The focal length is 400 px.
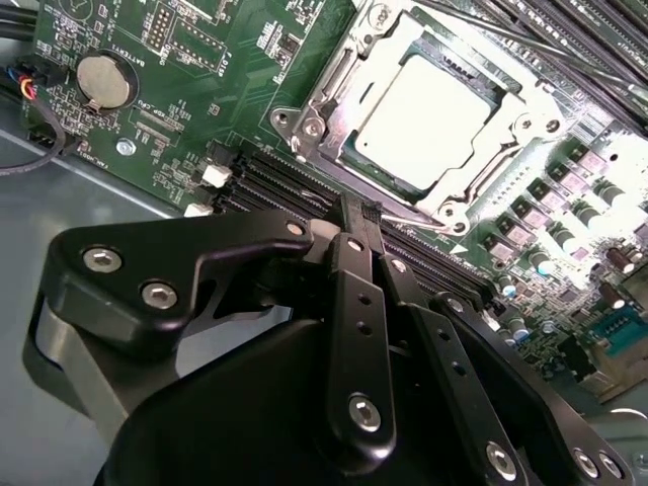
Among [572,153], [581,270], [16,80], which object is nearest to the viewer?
[16,80]

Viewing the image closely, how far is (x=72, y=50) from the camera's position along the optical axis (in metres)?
0.15

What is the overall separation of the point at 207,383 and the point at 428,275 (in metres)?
0.15

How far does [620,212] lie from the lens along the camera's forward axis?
0.588 ft

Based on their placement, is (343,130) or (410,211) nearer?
(343,130)

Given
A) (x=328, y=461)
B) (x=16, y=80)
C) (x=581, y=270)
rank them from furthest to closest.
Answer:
(x=581, y=270) > (x=16, y=80) > (x=328, y=461)

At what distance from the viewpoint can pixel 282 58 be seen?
0.498 feet

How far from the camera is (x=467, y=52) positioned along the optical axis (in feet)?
0.48

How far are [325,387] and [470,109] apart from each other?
126mm

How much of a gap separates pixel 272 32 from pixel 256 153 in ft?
0.15

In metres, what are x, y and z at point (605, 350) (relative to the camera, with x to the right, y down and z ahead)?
(0.152, 0.059, 0.213)

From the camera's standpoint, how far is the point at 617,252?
0.19 metres

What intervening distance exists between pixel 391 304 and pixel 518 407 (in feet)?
0.12

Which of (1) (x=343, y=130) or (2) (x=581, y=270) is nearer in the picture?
(1) (x=343, y=130)

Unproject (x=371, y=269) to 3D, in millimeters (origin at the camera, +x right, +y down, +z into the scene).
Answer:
(14, 8, 113)

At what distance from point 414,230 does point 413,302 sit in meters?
0.08

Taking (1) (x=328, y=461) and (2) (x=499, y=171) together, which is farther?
(2) (x=499, y=171)

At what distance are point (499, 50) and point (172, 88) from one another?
0.13m

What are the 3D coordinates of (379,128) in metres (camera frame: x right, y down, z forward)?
(0.022, -0.044, 0.156)

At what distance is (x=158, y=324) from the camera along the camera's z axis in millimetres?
67

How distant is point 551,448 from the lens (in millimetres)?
80

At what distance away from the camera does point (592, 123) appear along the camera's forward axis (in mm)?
159

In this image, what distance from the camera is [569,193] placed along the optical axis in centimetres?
17.3
